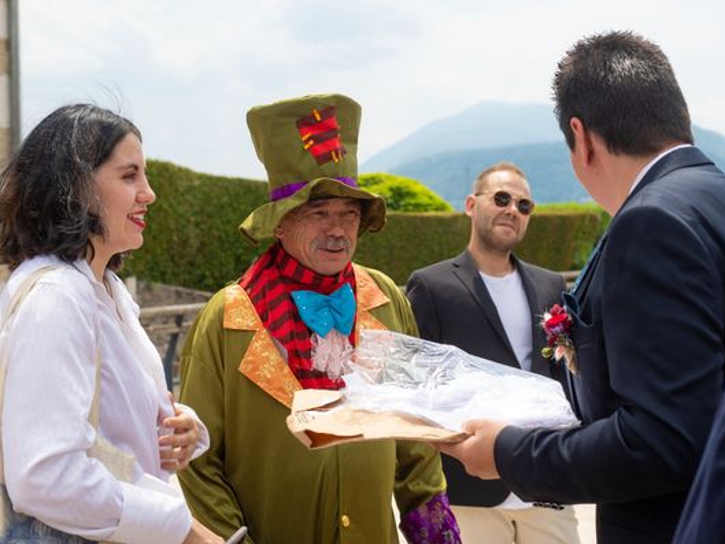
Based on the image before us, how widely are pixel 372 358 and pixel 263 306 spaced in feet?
2.47

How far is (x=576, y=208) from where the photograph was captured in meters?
28.8

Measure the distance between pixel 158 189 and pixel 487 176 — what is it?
1376 centimetres

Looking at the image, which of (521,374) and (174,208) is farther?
(174,208)

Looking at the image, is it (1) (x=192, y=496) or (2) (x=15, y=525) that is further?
(1) (x=192, y=496)

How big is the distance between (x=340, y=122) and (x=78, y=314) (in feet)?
4.59

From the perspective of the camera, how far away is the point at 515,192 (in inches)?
203

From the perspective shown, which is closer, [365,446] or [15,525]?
[15,525]

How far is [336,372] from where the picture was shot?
10.2ft

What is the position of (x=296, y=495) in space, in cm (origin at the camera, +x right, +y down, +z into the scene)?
(-19, 63, 299)

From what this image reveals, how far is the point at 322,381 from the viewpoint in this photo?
3.09m

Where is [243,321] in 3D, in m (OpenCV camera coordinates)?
(-0.35, 0.14, 3.08)

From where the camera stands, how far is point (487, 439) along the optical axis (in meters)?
2.15

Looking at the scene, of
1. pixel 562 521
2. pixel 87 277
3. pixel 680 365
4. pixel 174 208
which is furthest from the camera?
pixel 174 208

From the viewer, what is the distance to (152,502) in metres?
2.12

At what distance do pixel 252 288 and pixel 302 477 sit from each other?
1.98ft

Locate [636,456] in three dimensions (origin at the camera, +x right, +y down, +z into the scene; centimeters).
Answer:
(50, 34, 191)

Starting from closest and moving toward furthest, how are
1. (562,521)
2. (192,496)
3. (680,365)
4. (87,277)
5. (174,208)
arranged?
(680,365)
(87,277)
(192,496)
(562,521)
(174,208)

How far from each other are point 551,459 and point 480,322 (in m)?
2.73

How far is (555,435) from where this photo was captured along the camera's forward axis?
6.80 feet

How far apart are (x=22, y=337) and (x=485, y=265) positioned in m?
3.19

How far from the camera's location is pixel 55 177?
2.28 m

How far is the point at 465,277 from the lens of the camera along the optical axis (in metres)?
4.87
